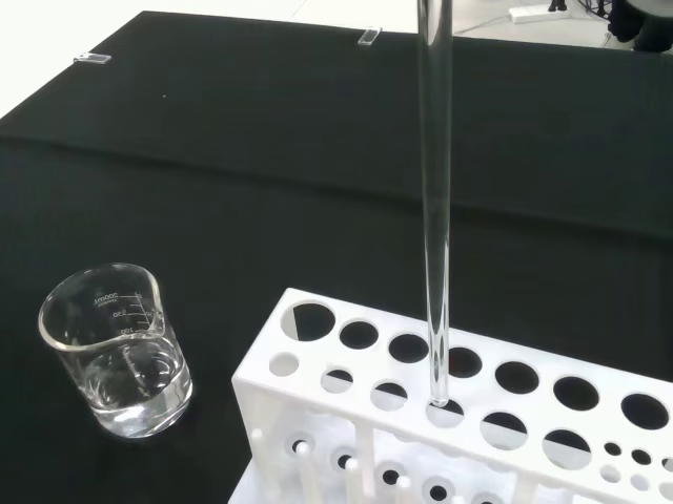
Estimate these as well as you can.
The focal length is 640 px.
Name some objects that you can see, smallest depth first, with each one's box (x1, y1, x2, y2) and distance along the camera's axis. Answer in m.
1. white plastic test tube rack: [230, 289, 673, 504]; 0.324 m
2. clear glass beaker: [39, 264, 192, 438]; 0.423 m

